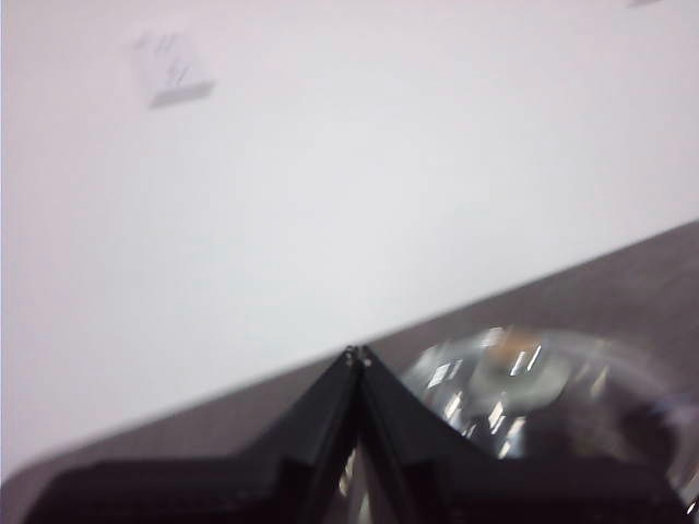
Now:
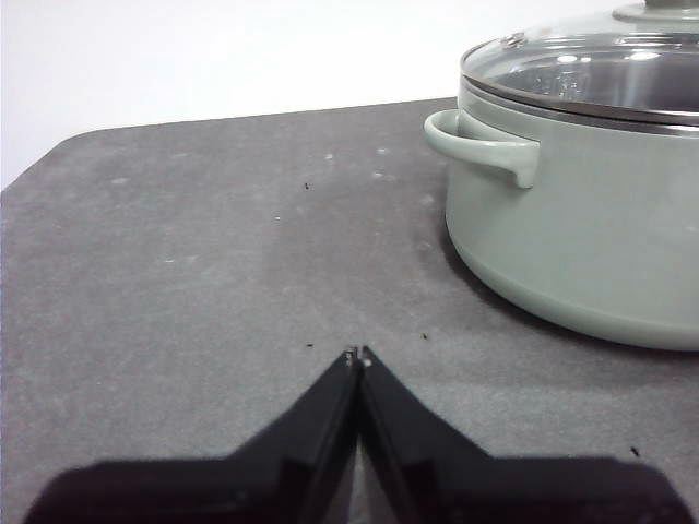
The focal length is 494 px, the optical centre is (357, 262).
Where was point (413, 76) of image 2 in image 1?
[325, 333]
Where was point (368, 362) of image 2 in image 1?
on the gripper
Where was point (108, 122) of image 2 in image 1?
[45, 455]
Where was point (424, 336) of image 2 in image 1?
out of view
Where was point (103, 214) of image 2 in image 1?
out of view
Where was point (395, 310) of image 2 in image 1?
out of view
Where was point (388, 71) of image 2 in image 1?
[303, 335]
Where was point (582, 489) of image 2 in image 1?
on the gripper
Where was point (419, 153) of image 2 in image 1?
hidden
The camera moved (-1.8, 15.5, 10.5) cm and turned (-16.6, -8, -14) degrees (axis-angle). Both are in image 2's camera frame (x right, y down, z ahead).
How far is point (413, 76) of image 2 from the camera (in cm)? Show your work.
In image 1: (325, 333)
Lens distortion: small
With the camera's turn undone = (325, 333) rotated by (16.6, 8, 14) degrees = (395, 189)
Shift in y = 189 − 76 = 113 px
Pixels from centre = 189 − 262 = -73 px
Depth = (focal length × move down − pixels from centre × move ahead) ÷ shift = (494 × 15.5 − (-73) × 10.5) ÷ 113 = (7657 − (-766.5)) ÷ 113 = 8423.5 ÷ 113 = 74.5 cm
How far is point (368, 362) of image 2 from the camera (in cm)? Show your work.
In image 1: it moves with the camera, so can't triangulate
Depth ≈ 11.9 cm
